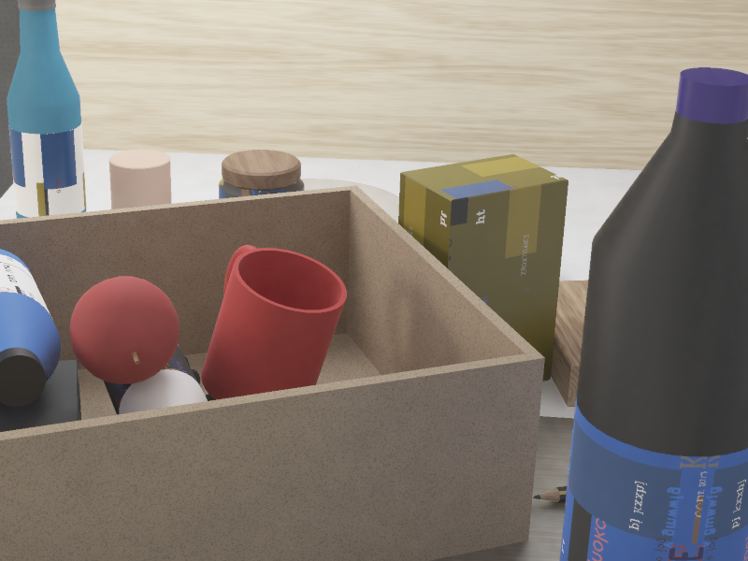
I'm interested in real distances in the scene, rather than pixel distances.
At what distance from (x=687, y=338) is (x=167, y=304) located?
1.071 feet

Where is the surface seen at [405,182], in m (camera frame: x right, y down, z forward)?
(0.021, -0.067, 0.915)

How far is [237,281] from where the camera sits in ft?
2.682

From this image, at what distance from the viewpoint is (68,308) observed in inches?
37.01

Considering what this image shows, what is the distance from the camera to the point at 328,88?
1408 mm

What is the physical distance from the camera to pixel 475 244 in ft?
2.926

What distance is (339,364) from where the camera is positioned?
3.221 ft

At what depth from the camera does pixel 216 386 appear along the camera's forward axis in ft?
2.776

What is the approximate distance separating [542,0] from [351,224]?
48.5 cm

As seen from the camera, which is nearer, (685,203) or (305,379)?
(685,203)

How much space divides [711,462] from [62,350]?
20.66 inches

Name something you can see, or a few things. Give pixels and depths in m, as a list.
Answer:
- mug [268, 329]: 0.813 m
- cylinder [139, 179]: 1.203 m

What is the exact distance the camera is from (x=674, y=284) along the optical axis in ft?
1.797

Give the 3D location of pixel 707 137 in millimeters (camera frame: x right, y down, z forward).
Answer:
(137, -59, 549)

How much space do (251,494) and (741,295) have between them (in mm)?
286

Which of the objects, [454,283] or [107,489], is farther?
[454,283]

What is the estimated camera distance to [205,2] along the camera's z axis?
137.6 centimetres

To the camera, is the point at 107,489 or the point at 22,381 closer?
the point at 107,489
